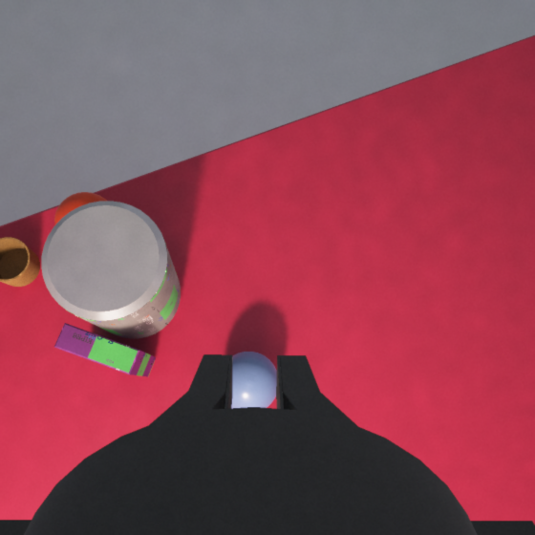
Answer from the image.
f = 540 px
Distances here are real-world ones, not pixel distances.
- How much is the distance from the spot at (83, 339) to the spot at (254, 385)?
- 11.4 cm
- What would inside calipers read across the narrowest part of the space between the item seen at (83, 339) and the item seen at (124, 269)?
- 0.5 cm
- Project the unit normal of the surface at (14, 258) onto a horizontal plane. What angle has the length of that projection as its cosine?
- 90 degrees
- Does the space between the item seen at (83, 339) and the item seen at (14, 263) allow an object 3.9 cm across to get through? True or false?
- true
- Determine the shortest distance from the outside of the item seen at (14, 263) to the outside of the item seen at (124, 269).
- 4.0 cm
